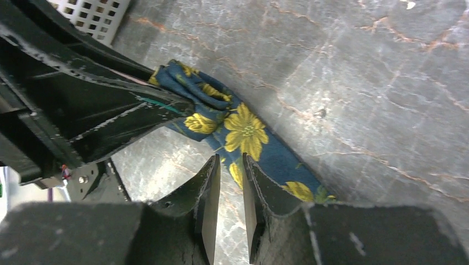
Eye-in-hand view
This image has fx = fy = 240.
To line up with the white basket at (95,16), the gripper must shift left.
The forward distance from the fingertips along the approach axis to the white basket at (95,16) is 17 cm.
